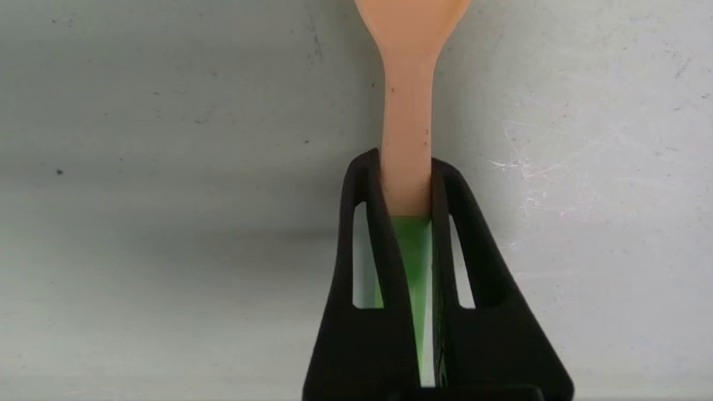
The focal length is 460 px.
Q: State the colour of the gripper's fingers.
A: The gripper's fingers are black.
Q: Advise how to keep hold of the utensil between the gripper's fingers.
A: Grip its narrow handle firmly.
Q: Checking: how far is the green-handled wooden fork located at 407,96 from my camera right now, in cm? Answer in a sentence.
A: It's about 13.4 cm away.
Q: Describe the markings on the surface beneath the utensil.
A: The surface has scratches and small dark specks.
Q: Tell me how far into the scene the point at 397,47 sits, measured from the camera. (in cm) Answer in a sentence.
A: Its depth is about 12.8 cm.
